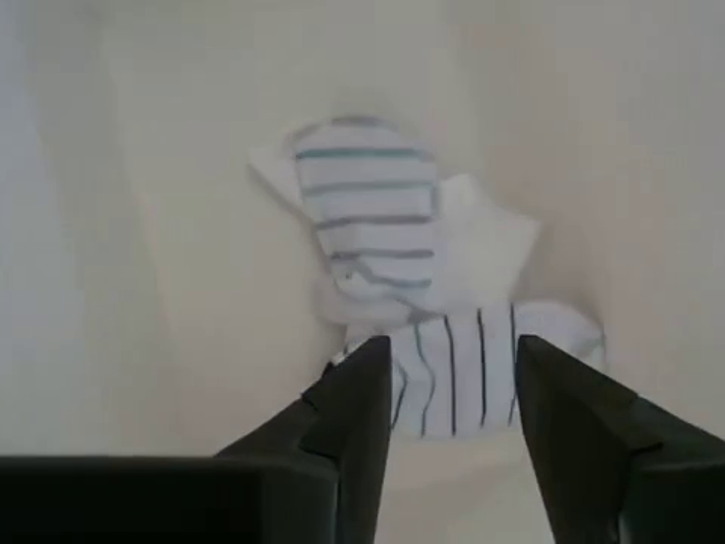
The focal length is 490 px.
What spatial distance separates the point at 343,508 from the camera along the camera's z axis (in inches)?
2.45

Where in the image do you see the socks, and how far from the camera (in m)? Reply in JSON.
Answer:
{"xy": [407, 287], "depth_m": 0.299}

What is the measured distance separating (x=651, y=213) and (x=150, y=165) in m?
0.323

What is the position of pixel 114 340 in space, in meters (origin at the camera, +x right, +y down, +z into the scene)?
(-0.145, 0.040, 0.298)

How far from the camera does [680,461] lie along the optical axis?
0.053 m

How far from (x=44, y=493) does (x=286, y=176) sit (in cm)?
26.7

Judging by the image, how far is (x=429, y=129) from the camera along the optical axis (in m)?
0.307

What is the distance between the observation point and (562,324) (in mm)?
303

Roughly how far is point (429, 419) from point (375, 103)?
0.200 meters

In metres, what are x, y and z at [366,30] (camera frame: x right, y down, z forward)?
(0.003, -0.149, 0.303)

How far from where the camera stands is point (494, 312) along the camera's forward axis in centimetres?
30.2

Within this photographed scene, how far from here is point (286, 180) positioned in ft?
0.959

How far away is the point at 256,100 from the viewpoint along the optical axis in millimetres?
300

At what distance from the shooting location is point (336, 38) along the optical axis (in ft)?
0.992

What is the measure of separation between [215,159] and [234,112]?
30mm
